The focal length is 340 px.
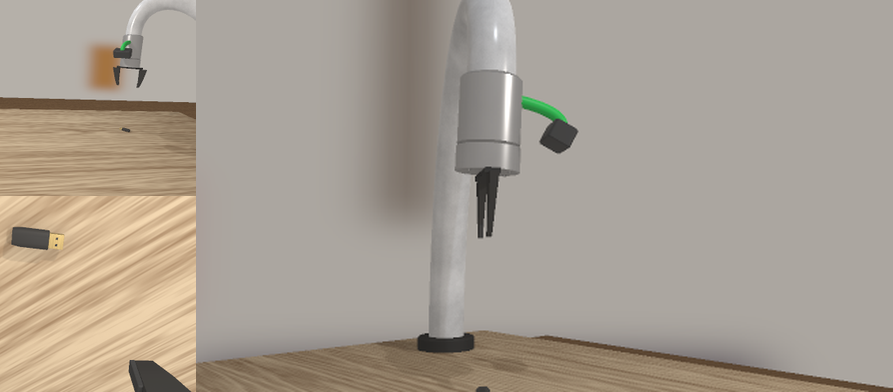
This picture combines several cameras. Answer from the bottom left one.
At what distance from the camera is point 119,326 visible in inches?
12.72

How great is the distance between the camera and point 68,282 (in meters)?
0.298

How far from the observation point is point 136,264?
11.77 inches

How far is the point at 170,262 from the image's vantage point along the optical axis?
0.302 meters
